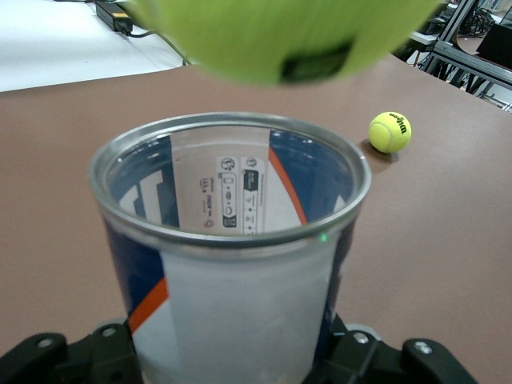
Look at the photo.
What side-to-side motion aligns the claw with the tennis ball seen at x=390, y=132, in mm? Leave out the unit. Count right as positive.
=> 218
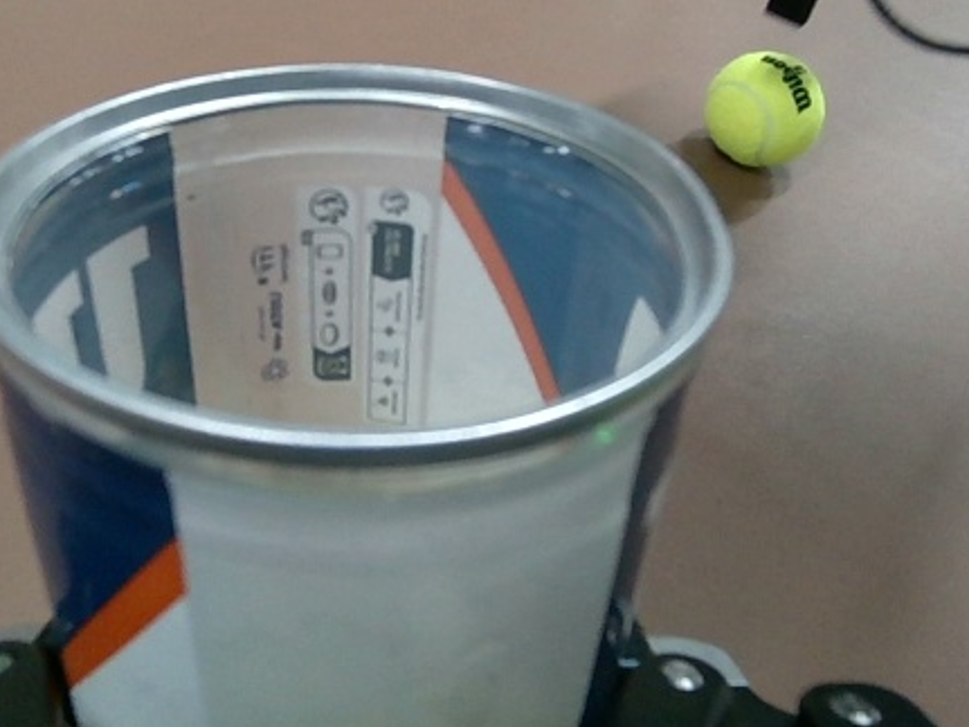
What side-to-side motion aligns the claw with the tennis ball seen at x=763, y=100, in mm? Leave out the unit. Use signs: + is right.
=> 209
